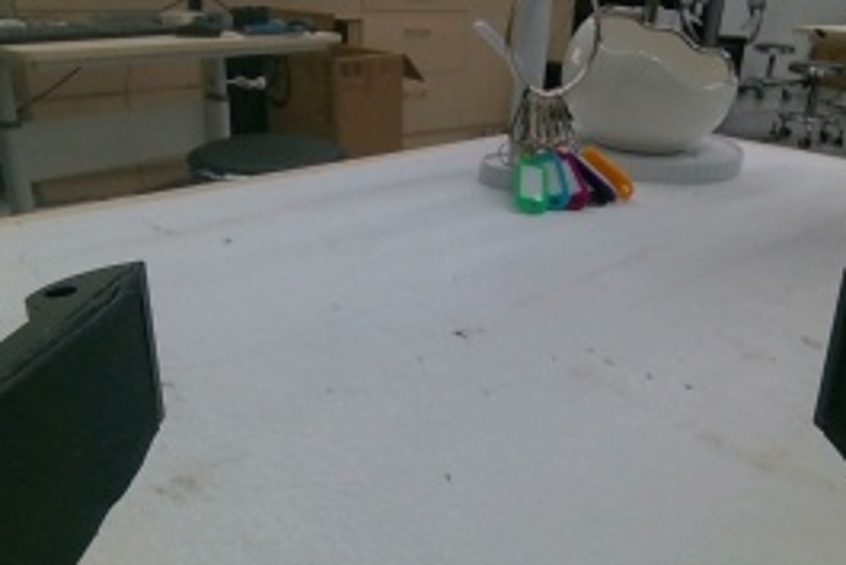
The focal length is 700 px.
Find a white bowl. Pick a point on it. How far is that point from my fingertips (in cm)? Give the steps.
Where the fingertips would meet: pixel (477, 301), depth ≈ 11.4 cm
White bowl: pixel (649, 103), depth ≈ 51.2 cm
Forward = object depth - fingertip depth = 51.2 - 11.4 = 39.8 cm
Right of the fingertips ≈ 16.1 cm
Down from the fingertips ≈ -12.0 cm
Total distance = √(forward² + right² + down²) = √(39.8² + 16.1² + (-12.0)²) = 44.6 cm
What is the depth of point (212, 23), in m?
1.656
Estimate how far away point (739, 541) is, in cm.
18.3
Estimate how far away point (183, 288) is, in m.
0.319
